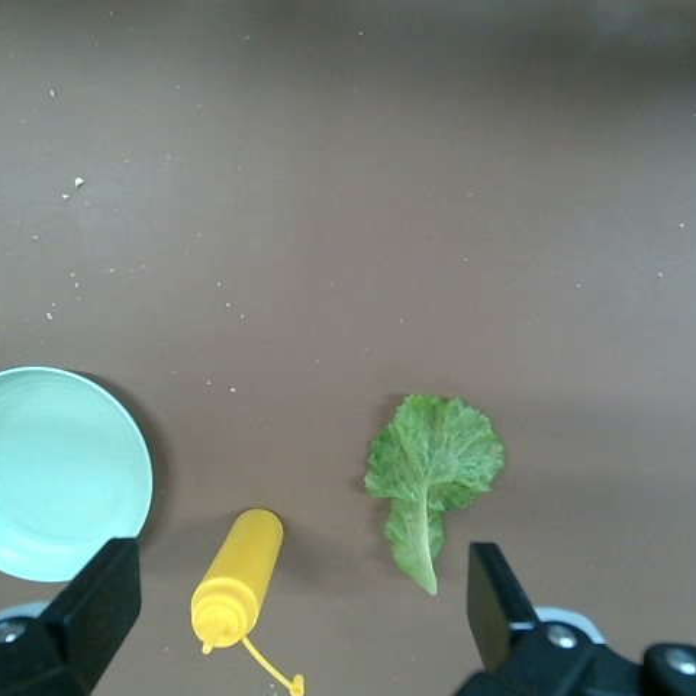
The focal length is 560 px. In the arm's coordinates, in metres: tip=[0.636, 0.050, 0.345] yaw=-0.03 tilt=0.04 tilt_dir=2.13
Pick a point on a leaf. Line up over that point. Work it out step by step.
Leaf: at (437, 456)
Spot straight below the gripper: (339, 386)
Error right in the picture ≈ 0.085 m
Error up in the picture ≈ -0.059 m
Picture right, in the arm's axes = (cos(yaw), sin(yaw)) = (cos(-0.03), sin(-0.03)) = (1.000, -0.030)
Picture up, in the arm's axes = (-sin(yaw), cos(yaw)) = (0.030, 1.000)
Move = error right × picture right + error up × picture up = 0.085 × (1.000, -0.030) + (-0.059) × (0.030, 1.000) = (0.083, -0.062) m
Goal = tip + move = (0.636, 0.050) + (0.083, -0.062) = (0.719, -0.012) m
Length of the move = √(0.083² + (-0.062)²) = 0.104 m
Already lined up (within 0.02 m)? 0.104 ≥ 0.02, so no
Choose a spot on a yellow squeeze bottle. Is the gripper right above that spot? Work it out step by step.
Yellow squeeze bottle: at (228, 598)
Spot straight below the gripper: (339, 386)
Error right in the picture ≈ -0.073 m
Error up in the picture ≈ -0.121 m
Picture right, in the arm's axes = (cos(yaw), sin(yaw)) = (cos(-0.03), sin(-0.03)) = (1.000, -0.030)
Picture up, in the arm's axes = (-sin(yaw), cos(yaw)) = (0.030, 1.000)
Move = error right × picture right + error up × picture up = -0.073 × (1.000, -0.030) + (-0.121) × (0.030, 1.000) = (-0.077, -0.119) m
Goal = tip + move = (0.636, 0.050) + (-0.077, -0.119) = (0.559, -0.069) m
Length of the move = √((-0.077)² + (-0.119)²) = 0.142 m
Lined up (within 0.02 m)? 0.142 ≥ 0.02, so no
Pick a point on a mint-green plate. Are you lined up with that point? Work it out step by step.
Mint-green plate: at (41, 457)
Spot straight below the gripper: (339, 386)
Error right in the picture ≈ -0.278 m
Error up in the picture ≈ -0.063 m
Picture right, in the arm's axes = (cos(yaw), sin(yaw)) = (cos(-0.03), sin(-0.03)) = (1.000, -0.030)
Picture up, in the arm's axes = (-sin(yaw), cos(yaw)) = (0.030, 1.000)
Move = error right × picture right + error up × picture up = -0.278 × (1.000, -0.030) + (-0.063) × (0.030, 1.000) = (-0.280, -0.055) m
Goal = tip + move = (0.636, 0.050) + (-0.280, -0.055) = (0.356, -0.005) m
Length of the move = √((-0.280)² + (-0.055)²) = 0.285 m
Lined up (within 0.02 m)? 0.285 ≥ 0.02, so no
